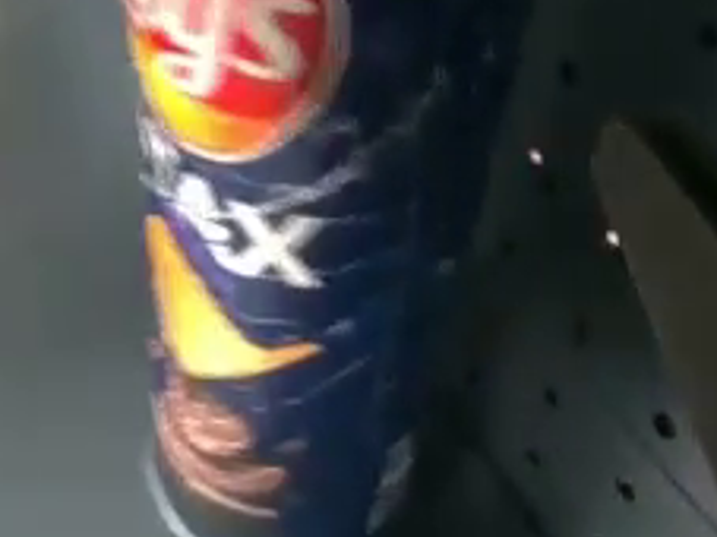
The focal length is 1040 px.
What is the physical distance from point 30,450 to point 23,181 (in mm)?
111

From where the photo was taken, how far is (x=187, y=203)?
0.174 meters

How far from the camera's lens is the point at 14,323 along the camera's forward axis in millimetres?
319

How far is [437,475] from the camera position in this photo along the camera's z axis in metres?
0.307

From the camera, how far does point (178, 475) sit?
25.6 cm

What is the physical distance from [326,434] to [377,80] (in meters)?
0.093

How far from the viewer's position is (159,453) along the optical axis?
298 millimetres

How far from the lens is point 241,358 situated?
0.199 meters

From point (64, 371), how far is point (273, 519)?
96 mm

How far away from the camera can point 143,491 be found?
29.0 cm

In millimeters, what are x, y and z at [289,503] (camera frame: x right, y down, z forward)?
(-17, 53, 241)

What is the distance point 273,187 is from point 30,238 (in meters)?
0.205

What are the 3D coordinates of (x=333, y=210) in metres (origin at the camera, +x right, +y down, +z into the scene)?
(-0.005, -0.009, 0.168)

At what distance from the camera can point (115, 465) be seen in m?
0.294

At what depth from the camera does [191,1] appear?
0.462ft

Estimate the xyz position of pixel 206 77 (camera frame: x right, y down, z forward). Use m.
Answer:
(-0.022, -0.028, 0.150)
